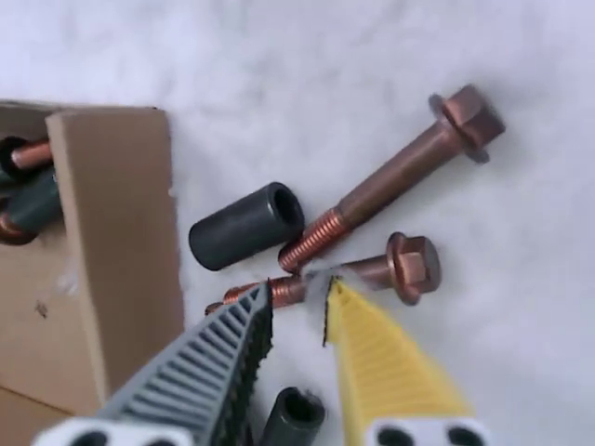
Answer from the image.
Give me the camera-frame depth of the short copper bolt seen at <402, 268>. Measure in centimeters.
11.8

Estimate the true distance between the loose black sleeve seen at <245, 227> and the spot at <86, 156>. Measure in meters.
0.050

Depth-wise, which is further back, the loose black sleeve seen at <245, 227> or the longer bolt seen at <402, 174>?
loose black sleeve

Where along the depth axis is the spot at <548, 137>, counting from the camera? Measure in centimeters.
10.6

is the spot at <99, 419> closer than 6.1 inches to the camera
yes

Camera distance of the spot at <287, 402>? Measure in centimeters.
15.4

